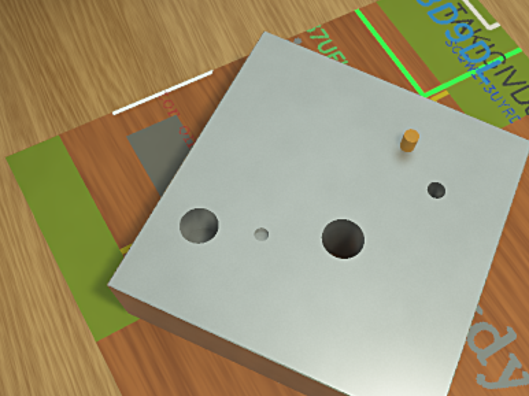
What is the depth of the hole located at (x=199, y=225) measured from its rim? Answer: 2.3 cm
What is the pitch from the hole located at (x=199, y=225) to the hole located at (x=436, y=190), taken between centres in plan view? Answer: 11.6 cm
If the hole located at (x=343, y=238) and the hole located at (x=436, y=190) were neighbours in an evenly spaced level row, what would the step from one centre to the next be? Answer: 5.4 cm
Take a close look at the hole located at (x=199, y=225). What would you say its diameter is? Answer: 1.8 cm
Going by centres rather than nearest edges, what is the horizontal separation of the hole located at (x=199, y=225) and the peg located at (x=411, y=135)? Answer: 11.1 cm
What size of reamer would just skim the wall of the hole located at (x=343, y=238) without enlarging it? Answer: 2.0 cm
